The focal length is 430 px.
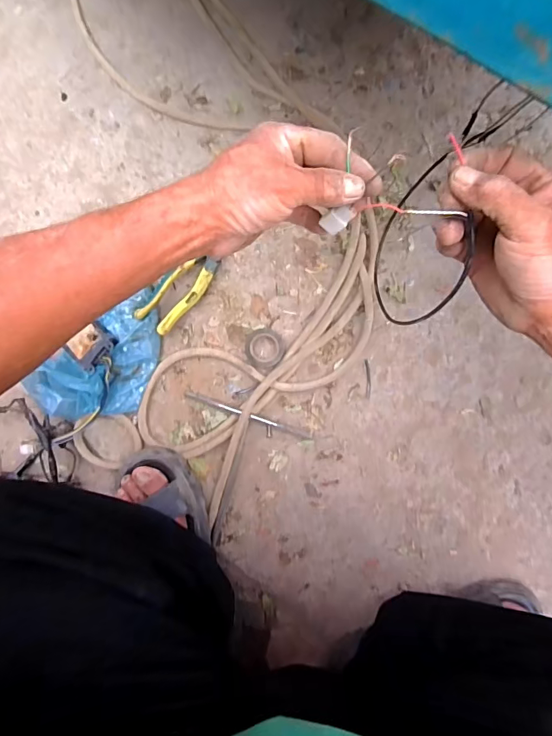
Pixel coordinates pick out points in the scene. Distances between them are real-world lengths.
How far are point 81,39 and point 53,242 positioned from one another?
1.819ft

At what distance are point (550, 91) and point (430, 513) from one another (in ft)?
1.684

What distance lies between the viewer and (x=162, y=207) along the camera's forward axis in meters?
0.270

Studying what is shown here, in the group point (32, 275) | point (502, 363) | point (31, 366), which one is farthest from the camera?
point (502, 363)

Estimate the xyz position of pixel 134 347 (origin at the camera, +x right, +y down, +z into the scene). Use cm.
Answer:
(-19.3, -2.9, 58.7)

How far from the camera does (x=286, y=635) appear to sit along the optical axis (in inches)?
23.97

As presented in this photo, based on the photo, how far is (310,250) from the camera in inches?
23.49

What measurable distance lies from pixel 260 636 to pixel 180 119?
2.397 feet

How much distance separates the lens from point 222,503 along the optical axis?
23.82 inches

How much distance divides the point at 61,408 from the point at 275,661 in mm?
448

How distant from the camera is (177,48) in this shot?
1.971ft

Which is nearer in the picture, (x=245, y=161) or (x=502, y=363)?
(x=245, y=161)

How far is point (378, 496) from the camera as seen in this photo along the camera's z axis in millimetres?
606

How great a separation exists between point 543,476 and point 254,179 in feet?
1.839

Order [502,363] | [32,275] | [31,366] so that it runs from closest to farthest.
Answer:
[32,275]
[31,366]
[502,363]

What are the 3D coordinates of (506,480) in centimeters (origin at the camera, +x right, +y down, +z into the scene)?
(30.8, 14.9, 59.9)

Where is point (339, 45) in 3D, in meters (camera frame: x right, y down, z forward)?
(0.088, -0.453, 0.592)

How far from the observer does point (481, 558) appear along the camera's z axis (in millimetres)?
606

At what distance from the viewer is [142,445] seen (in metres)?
0.611

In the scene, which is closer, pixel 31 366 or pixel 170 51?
pixel 31 366

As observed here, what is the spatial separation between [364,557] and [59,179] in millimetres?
685

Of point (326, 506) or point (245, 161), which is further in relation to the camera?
point (326, 506)

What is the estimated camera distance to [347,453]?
60.5 centimetres
